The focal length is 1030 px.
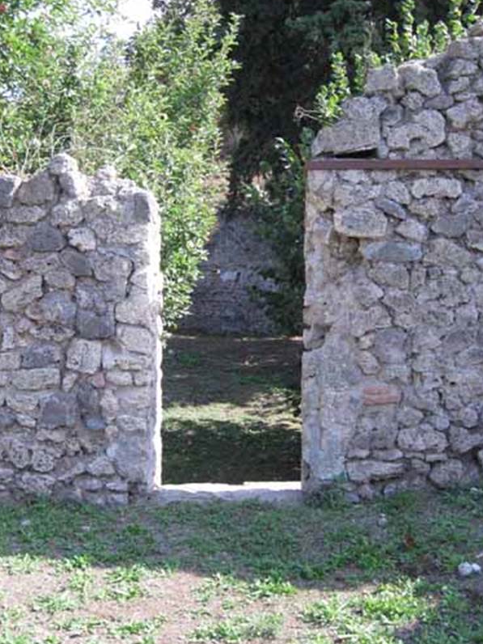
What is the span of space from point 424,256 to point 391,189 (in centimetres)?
44

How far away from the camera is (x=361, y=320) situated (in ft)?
19.9

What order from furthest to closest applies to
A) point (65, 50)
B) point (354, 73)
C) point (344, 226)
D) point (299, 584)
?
point (354, 73) → point (65, 50) → point (344, 226) → point (299, 584)

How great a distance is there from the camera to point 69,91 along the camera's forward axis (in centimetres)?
823

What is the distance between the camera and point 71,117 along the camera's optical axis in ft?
26.4

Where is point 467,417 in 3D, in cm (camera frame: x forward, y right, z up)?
(615, 135, -57)

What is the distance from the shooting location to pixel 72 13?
8145mm

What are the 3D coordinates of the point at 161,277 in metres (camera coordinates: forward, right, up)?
(6.40, -0.50, 0.28)

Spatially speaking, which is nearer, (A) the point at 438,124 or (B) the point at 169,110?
(A) the point at 438,124

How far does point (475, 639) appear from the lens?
455 cm

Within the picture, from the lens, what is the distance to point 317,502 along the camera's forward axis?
6.05m

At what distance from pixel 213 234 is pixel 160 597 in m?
11.2

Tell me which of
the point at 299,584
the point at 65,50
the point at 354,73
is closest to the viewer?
the point at 299,584

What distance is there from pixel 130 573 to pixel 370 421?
1758mm

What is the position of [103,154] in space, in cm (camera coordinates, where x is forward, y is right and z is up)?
(782, -105, 128)

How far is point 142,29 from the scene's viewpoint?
923 centimetres

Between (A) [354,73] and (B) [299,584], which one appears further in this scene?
(A) [354,73]

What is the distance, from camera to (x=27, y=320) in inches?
238

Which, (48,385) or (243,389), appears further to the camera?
(243,389)

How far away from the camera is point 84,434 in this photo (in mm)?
6054

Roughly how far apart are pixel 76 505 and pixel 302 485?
1.36 m

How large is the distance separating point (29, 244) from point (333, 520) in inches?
93.7

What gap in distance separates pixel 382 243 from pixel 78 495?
2.33 m
